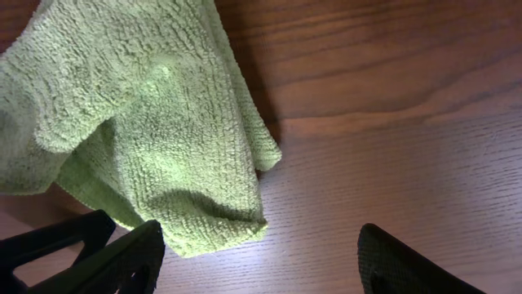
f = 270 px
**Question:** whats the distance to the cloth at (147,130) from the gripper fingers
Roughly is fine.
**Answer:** 93mm

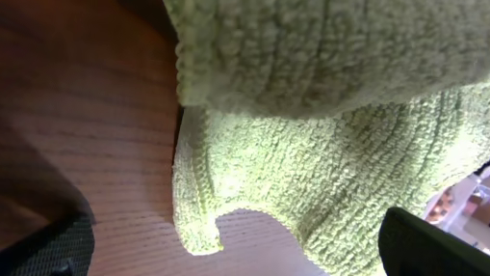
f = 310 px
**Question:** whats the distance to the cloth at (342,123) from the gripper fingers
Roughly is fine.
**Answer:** 57mm

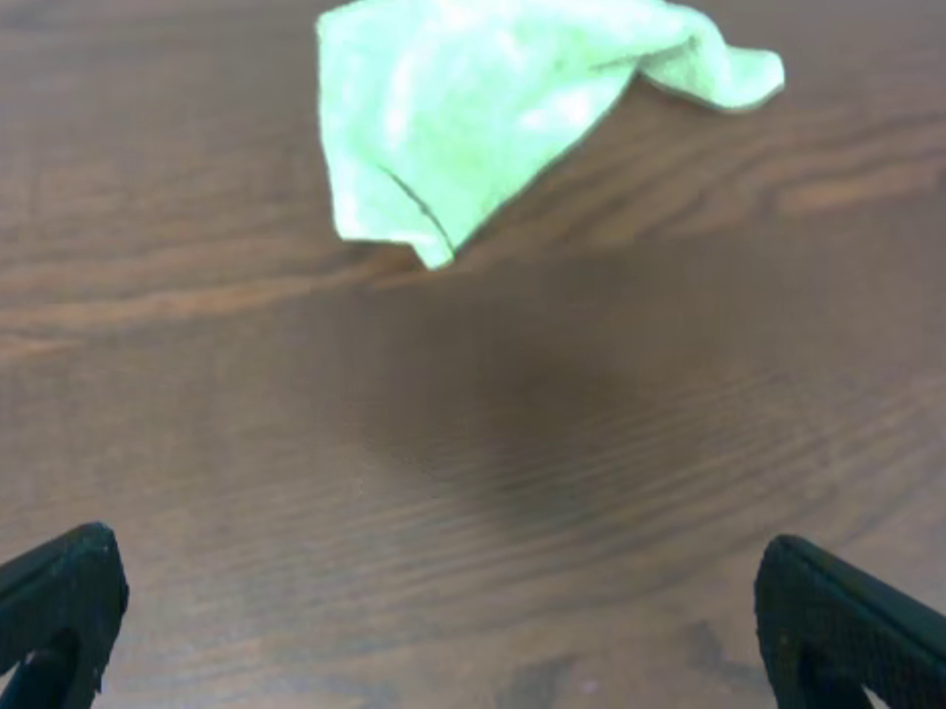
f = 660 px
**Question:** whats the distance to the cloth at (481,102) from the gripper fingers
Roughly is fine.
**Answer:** 285mm

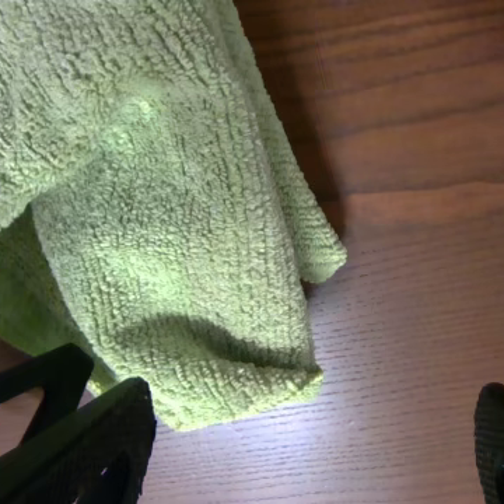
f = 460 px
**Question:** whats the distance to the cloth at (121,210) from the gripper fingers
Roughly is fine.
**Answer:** 89mm

